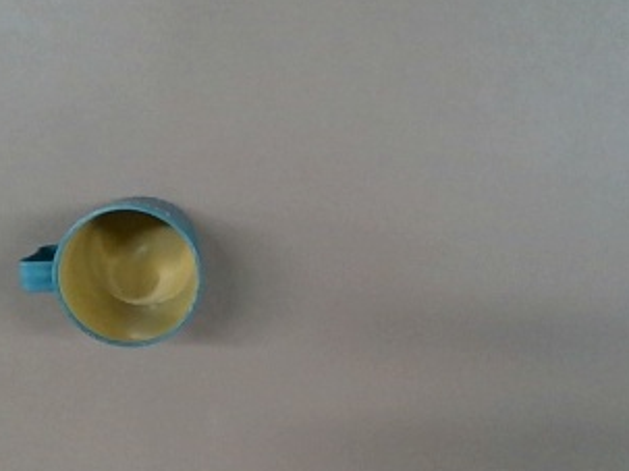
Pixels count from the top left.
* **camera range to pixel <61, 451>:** 54.5 cm
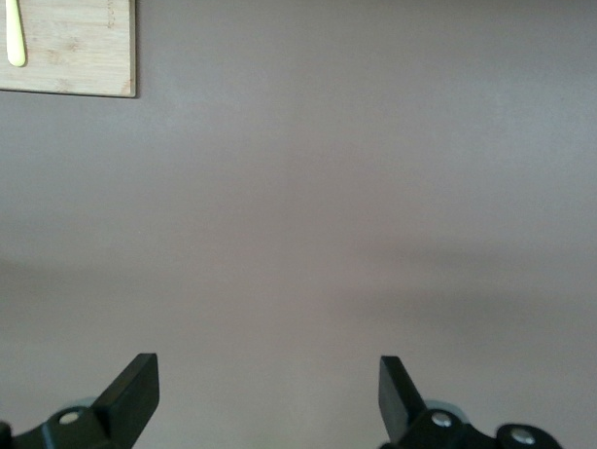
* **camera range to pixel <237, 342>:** 61.4 cm
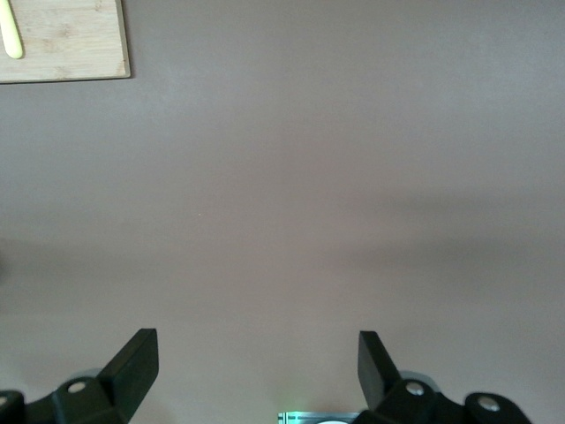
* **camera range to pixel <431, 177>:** 54.1 cm
